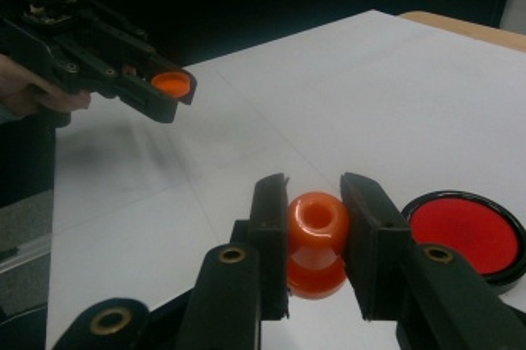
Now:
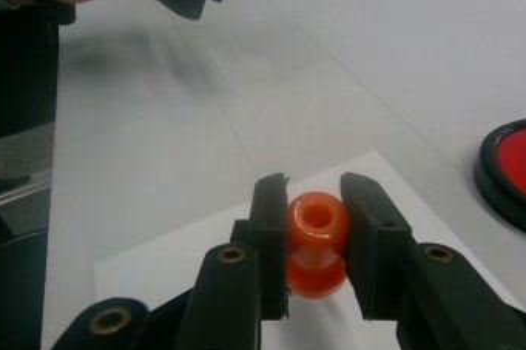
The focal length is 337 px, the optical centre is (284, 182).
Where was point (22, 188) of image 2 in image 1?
[9, 261]
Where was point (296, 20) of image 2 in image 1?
[259, 107]
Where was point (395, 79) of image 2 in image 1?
[339, 158]
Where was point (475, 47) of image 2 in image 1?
[404, 125]
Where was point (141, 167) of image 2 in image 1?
[127, 250]
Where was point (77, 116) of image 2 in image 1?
[72, 206]
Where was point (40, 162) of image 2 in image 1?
[29, 233]
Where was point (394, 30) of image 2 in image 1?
[339, 112]
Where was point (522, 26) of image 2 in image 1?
[441, 105]
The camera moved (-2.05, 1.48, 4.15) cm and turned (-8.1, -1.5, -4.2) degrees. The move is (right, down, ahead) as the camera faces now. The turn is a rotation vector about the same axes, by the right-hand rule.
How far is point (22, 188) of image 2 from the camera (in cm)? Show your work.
In image 1: (9, 261)
Lens distortion: small
With the camera's turn undone = (9, 261) rotated by (8.1, 1.5, 4.2) degrees = (25, 192)
Disparity in y = 192 - 188 = 4 px, too small to triangulate
Depth by eye ≈ 107.4 cm
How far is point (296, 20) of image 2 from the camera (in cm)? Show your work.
In image 1: (259, 107)
Lens distortion: small
With the camera's turn undone = (259, 107) rotated by (8.1, 1.5, 4.2) degrees = (275, 54)
Disparity in y = 54 - 20 = 34 px
Pixels from centre = 54 - 182 = -128 px
Depth = (focal length * move down - pixels from centre * move ahead) / disparity = (337 * 1.48 - (-128) * 4.15) / 34 = (498.76 - (-531.2)) / 34 = 1029.96 / 34 = 30.3 cm
